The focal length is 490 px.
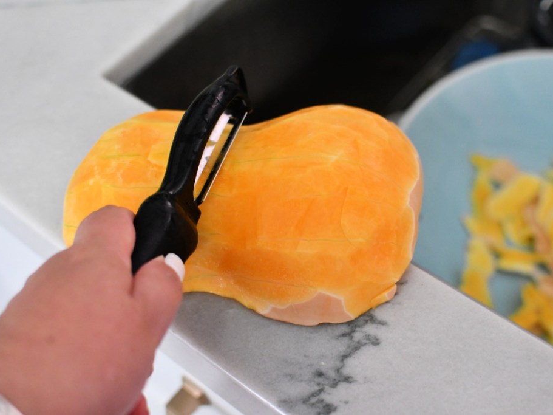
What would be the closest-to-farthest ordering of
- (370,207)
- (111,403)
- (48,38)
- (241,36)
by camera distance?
(111,403) < (370,207) < (48,38) < (241,36)

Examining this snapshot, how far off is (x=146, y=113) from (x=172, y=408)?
0.24 m

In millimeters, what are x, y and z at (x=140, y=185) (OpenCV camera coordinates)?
(-95, -16, 342)

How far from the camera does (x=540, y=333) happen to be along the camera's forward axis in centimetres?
58

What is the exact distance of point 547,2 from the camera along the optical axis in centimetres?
79

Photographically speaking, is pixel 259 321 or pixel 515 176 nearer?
pixel 259 321

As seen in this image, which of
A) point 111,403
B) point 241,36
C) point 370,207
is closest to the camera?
point 111,403

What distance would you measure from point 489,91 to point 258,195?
0.56m

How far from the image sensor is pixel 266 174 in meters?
0.33

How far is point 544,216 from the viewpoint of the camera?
645 mm

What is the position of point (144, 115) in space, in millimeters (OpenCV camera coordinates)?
(-107, -75, 397)

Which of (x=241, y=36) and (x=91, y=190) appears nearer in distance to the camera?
(x=91, y=190)

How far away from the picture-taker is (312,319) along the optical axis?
0.34 metres

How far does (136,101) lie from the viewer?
480mm

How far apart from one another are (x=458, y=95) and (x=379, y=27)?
0.19m

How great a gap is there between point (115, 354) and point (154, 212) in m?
0.08

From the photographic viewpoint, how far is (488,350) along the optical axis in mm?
324

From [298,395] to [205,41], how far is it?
17.8 inches

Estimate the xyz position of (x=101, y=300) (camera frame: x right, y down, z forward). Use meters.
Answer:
(-0.09, 0.05, 0.25)

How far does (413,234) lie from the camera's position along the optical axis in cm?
34

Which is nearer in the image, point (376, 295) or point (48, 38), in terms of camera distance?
point (376, 295)

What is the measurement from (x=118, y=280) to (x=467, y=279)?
1.73ft

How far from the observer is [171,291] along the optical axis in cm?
27
